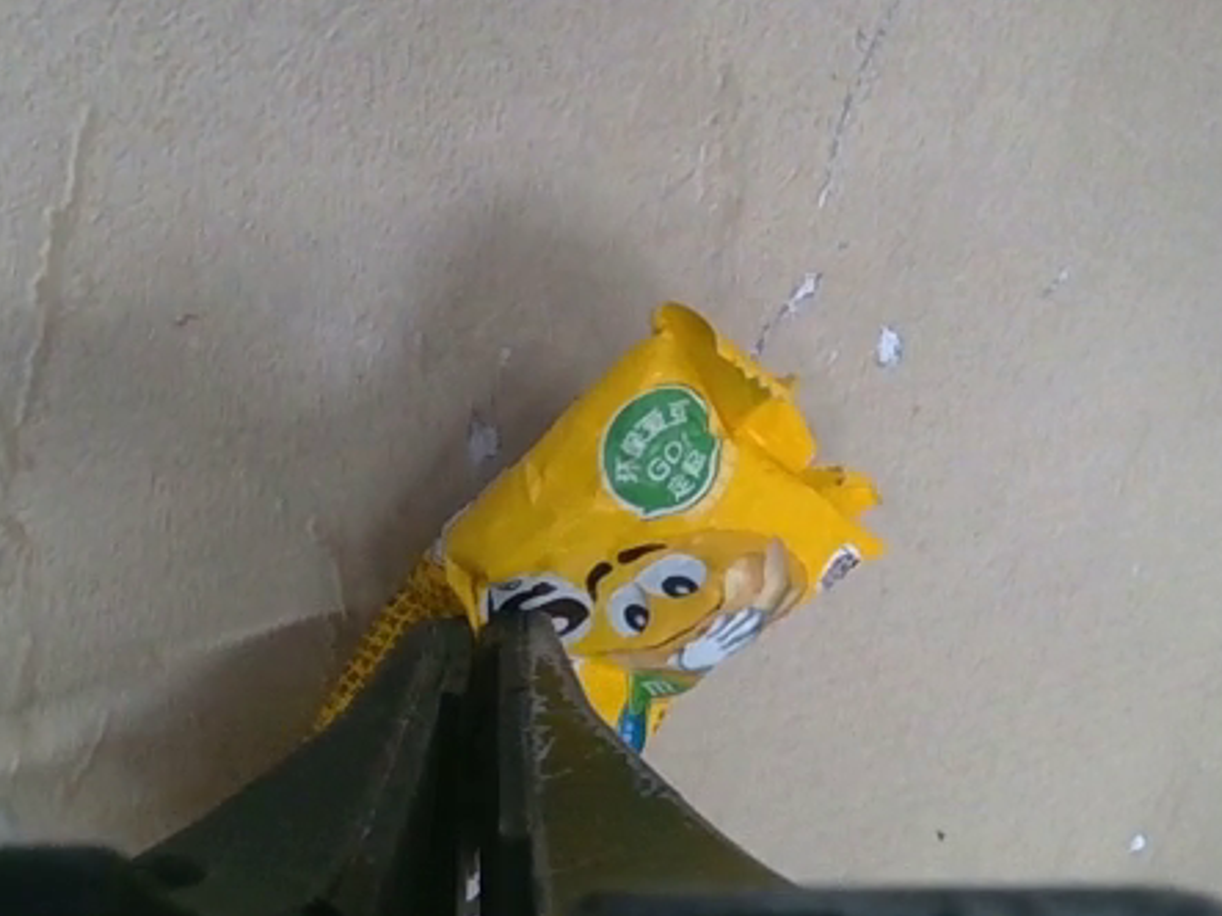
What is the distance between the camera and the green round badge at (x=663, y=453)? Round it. about 14 cm
